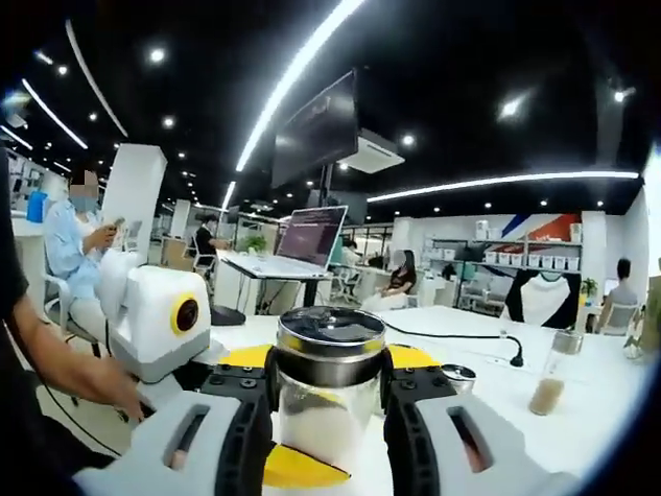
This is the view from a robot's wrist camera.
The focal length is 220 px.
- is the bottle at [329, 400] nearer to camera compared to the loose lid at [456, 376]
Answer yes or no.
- Yes.
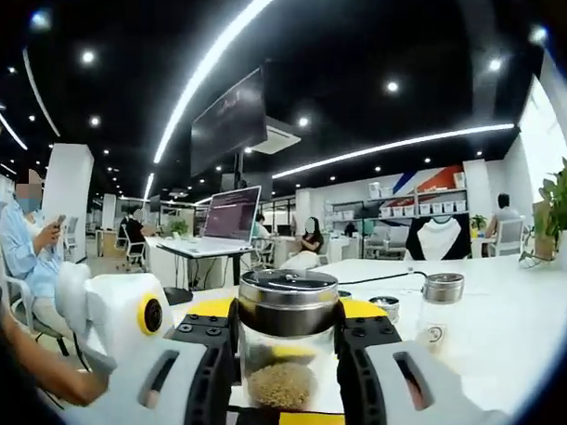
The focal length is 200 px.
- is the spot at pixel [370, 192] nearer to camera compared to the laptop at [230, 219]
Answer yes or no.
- No.
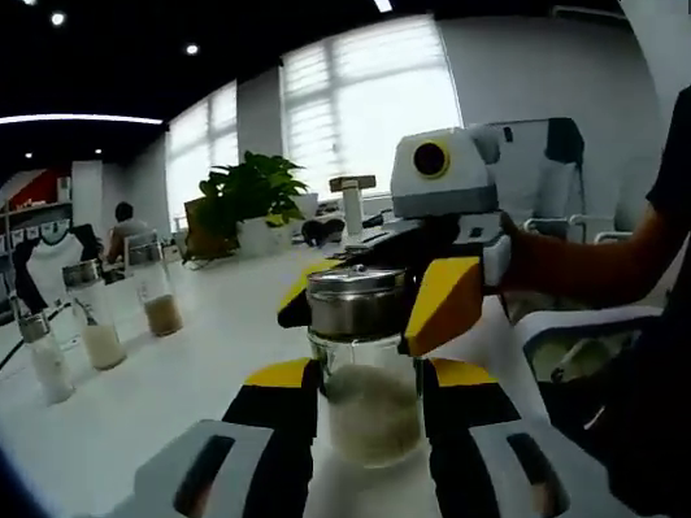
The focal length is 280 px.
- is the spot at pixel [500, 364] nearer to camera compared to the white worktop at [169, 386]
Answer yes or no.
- Yes.
